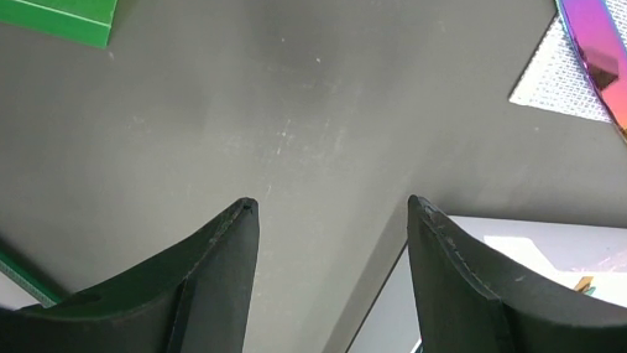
Q: Could you estimate how far the iridescent knife at (602, 57) is from the camera? No need to be exact. Tell me briefly.
A: Around 20 centimeters.
Q: Sideways adjustment for the iridescent knife at (602, 57)? No need to be exact. Tell me briefly.
A: It comes to 11 centimeters right.
